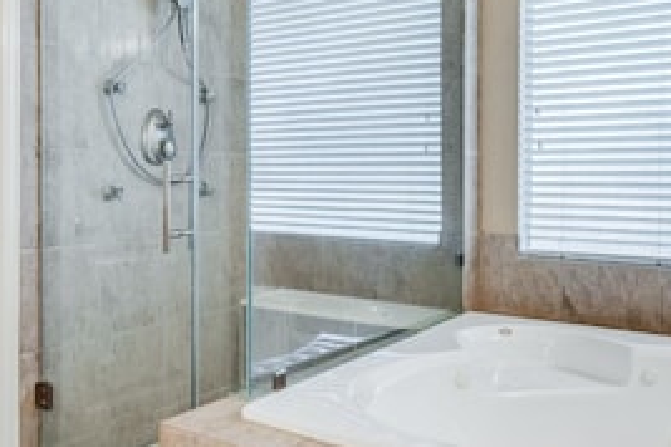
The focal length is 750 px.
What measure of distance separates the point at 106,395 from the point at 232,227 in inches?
31.0

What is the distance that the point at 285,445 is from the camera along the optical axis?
1.56 meters

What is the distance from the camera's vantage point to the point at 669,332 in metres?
2.61

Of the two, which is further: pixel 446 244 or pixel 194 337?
pixel 446 244

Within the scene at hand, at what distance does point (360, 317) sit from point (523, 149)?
0.93 meters

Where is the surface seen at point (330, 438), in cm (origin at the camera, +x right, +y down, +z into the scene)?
(-2, 44, 157)

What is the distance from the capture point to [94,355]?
2.39 meters

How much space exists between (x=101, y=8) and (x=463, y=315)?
1684mm

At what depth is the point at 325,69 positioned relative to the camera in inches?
92.1

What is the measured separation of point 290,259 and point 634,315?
124cm

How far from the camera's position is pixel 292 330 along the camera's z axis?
2.09m

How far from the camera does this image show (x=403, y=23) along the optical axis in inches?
104

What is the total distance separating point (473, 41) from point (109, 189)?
147 cm

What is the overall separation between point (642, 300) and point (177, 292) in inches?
60.4

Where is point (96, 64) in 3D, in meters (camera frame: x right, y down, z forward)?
(-0.78, -0.52, 2.32)

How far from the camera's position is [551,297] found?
2.81m

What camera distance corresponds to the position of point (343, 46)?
2402 millimetres

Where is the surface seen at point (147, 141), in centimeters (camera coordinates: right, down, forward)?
(-61, -26, 233)

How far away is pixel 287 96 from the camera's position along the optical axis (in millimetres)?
2180

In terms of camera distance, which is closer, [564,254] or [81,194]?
[81,194]

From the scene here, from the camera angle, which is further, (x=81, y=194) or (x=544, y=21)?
(x=544, y=21)
